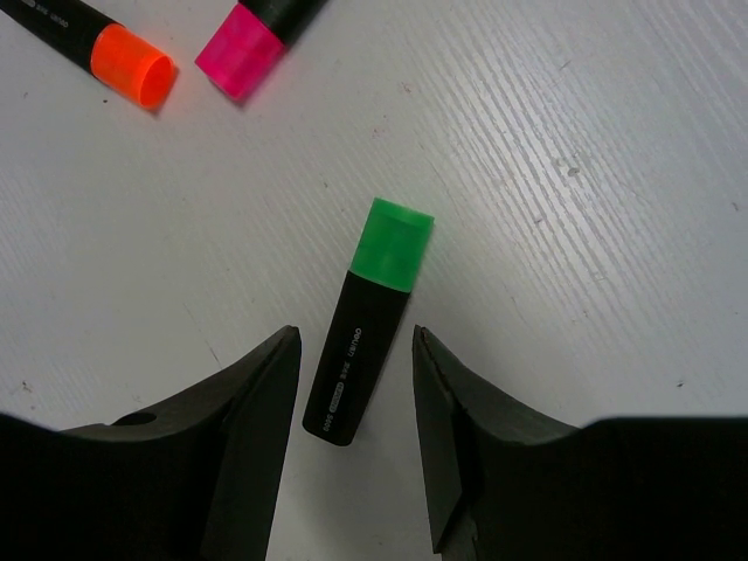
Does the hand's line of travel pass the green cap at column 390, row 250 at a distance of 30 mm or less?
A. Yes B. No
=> A
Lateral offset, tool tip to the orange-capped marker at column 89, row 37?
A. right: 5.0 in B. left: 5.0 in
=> B
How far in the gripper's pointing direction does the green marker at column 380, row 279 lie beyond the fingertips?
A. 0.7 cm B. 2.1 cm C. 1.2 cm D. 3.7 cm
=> D
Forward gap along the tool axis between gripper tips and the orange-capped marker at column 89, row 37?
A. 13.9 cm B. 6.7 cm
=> A
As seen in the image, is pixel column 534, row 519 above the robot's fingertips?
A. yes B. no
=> B
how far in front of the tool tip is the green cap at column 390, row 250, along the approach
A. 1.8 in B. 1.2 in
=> A
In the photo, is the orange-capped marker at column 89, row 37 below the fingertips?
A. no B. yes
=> A
